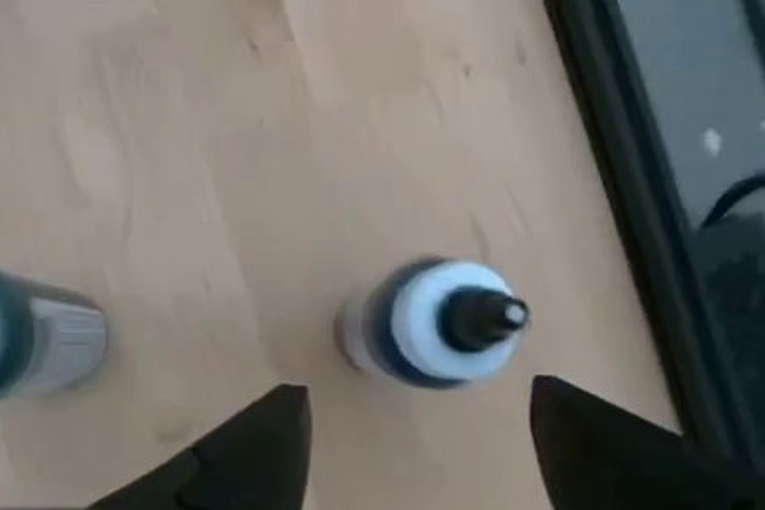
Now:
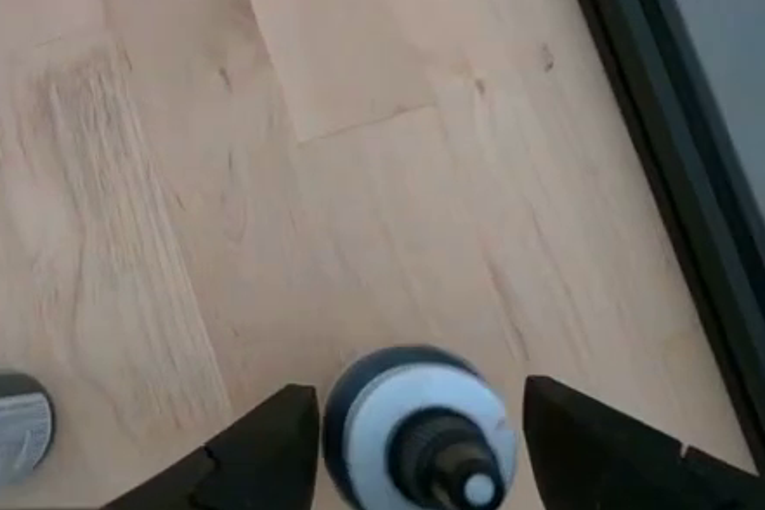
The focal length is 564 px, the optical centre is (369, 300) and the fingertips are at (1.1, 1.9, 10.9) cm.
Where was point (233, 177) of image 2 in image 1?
[262, 131]
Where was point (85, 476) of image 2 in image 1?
[134, 380]
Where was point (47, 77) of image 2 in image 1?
[100, 44]
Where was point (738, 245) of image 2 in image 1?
[667, 225]
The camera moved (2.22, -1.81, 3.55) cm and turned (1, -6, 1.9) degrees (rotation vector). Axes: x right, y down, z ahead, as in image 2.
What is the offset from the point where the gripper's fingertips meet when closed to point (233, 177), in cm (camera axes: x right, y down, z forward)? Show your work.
Match in image 1: (262, 131)
Lens distortion: small
With the camera's turn undone = (262, 131) rotated by (-1, 6, -1.9) degrees = (317, 147)
Disparity in x = 317 - 233 = 84 px
Pixels from centre = 317 - 369 = -52 px
Depth = (focal length * move right - pixels from centre * move ahead) / disparity = (564 * 2.22 - (-52) * 3.55) / 84 = (1252.08 - (-184.6)) / 84 = 1436.68 / 84 = 17.1 cm
Right of the camera = (x - centre x) * depth / focal length = (233 - 369) * 17.1 / 564 = -4.1 cm
Down from the camera = (y - centre y) * depth / focal length = (177 - 300) * 17.1 / 564 = -3.7 cm
From the fingertips = (right, down, depth) - fingertips = (-4.1, -3.7, 17.1) - (1.1, 1.9, 10.9) = (-5.2, -5.6, 6.2) cm
Between the fingers? no
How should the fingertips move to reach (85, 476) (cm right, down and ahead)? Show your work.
Match in image 1: (134, 380)
Lens distortion: small
With the camera's turn undone = (134, 380) rotated by (-1, 6, -1.9) degrees = (203, 394)
Disparity in x = 203 - 85 = 118 px
Pixels from centre = 203 - 369 = -166 px
Depth = (focal length * move right - pixels from centre * move ahead) / disparity = (564 * 2.22 - (-166) * 3.55) / 118 = (1252.08 - (-589.3)) / 118 = 1841.38 / 118 = 15.6 cm
Right of the camera = (x - centre x) * depth / focal length = (85 - 369) * 15.6 / 564 = -7.9 cm
Down from the camera = (y - centre y) * depth / focal length = (476 - 300) * 15.6 / 564 = 4.9 cm
From the fingertips = (right, down, depth) - fingertips = (-7.9, 4.9, 15.6) - (1.1, 1.9, 10.9) = (-9.0, 3.0, 4.7) cm
Between the fingers? no
